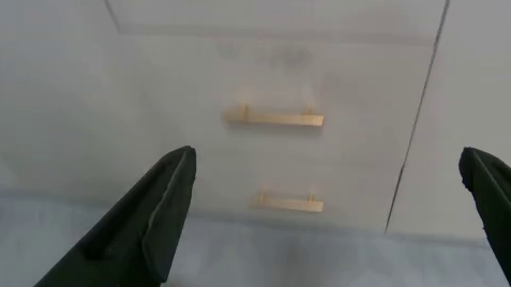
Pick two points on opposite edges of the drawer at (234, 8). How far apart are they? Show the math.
Physical size ≈ 40.8 cm
Opposite edges: (110, 8), (442, 8)
Size in the image = 442 - 110 = 332 px
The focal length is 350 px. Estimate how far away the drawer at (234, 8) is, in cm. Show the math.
Distance from the camera = focal length · physical size / size in the image = 350 · 40.8 / 332 = 43.0 cm
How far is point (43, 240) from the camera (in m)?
0.832
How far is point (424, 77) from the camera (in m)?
0.472
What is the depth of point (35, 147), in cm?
72.8
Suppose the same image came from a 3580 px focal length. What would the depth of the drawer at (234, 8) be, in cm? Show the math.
Distance from the camera = focal length · physical size / size in the image = 3580 · 40.8 / 332 = 440.0 cm
